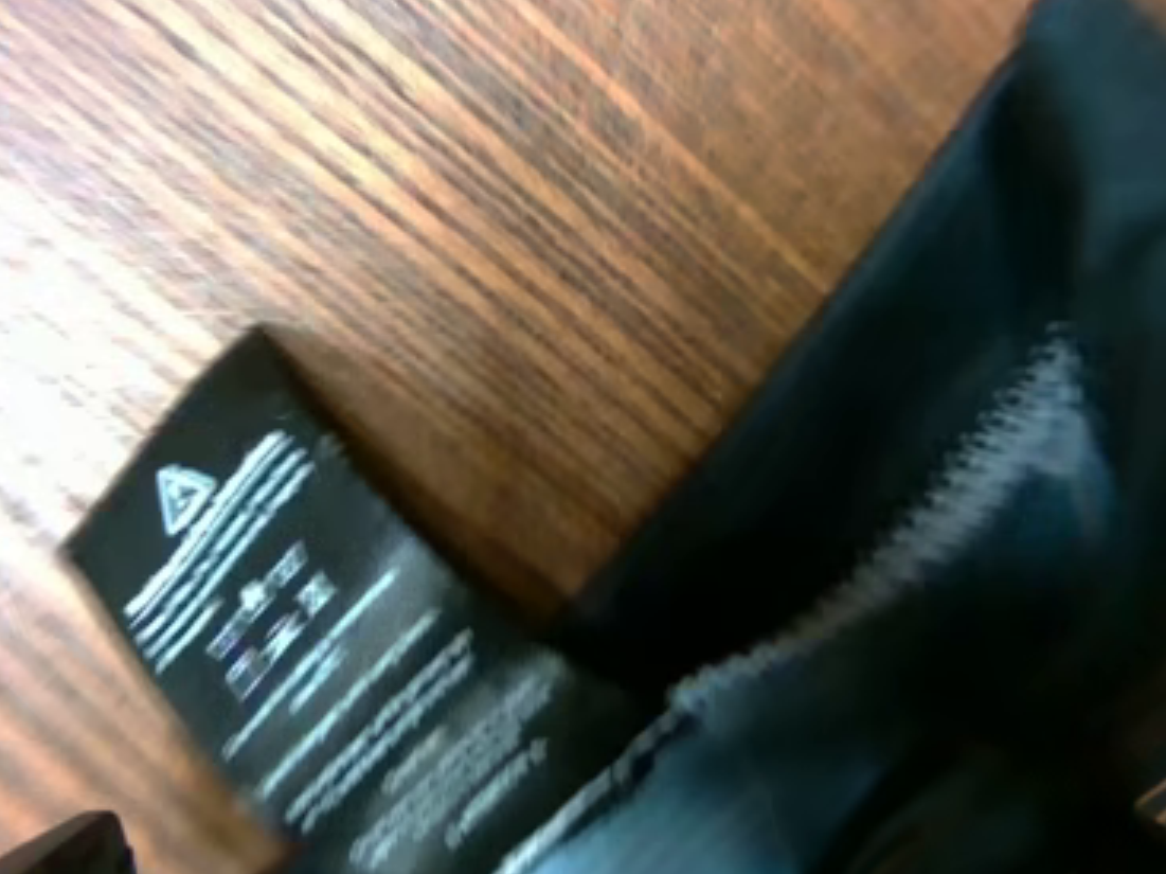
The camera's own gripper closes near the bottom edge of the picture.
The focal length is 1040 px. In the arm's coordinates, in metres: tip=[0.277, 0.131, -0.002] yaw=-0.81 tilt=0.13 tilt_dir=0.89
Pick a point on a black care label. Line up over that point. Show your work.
Black care label: at (319, 659)
Going straight down, the gripper lands at: (614, 833)
Offset right in the image: about -0.029 m
Offset up in the image: about 0.016 m
Image right, in the arm's axes = (cos(yaw), sin(yaw)) = (cos(-0.81), sin(-0.81)) = (0.689, -0.724)
Image up, in the arm's axes = (-sin(yaw), cos(yaw)) = (0.724, 0.689)
Move = offset right * image right + offset up * image up = -0.029 * (0.689, -0.724) + 0.016 * (0.724, 0.689) = (-0.008, 0.032) m
New position = tip + move = (0.277, 0.131) + (-0.008, 0.032) = (0.269, 0.163) m
Distance to move = sqrt((-0.008)^2 + 0.032^2) = 0.033 m
Lined up before the move (within 0.02 m)? 0.033 >= 0.02, so no
